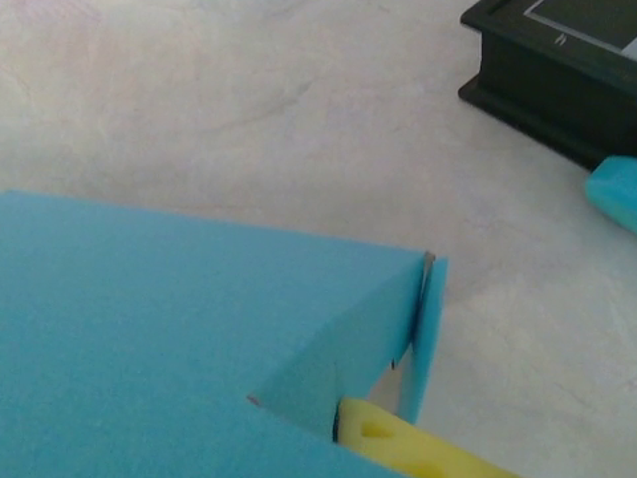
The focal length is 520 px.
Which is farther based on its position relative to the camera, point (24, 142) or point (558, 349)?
point (24, 142)

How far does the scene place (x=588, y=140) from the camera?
0.20m

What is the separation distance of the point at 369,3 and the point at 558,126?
0.14 metres

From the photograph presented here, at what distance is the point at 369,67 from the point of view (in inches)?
10.50

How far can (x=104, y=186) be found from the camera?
0.26 meters

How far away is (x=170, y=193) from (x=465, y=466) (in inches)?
8.06

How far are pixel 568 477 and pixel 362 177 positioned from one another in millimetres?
135

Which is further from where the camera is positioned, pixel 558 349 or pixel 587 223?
pixel 587 223

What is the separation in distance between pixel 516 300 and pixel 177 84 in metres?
0.21

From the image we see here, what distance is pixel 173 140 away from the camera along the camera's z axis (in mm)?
265

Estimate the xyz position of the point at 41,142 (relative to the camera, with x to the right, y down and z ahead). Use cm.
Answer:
(-15.2, -5.3, 28.6)

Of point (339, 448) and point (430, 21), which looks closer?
point (339, 448)

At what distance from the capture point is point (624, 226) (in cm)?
18.8

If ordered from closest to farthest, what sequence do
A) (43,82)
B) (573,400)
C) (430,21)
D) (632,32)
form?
(573,400), (632,32), (430,21), (43,82)

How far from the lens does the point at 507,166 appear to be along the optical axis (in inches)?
8.52

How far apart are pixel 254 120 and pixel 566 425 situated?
0.19m

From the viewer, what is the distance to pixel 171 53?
0.31 meters

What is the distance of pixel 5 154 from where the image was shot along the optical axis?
28.6 cm

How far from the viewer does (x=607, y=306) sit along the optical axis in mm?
177

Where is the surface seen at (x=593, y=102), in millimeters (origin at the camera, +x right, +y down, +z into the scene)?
(100, -50, 188)

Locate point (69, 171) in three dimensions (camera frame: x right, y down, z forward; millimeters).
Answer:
(-128, -35, 268)

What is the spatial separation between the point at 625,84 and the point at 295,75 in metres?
0.16

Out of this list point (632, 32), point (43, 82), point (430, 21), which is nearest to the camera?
point (632, 32)
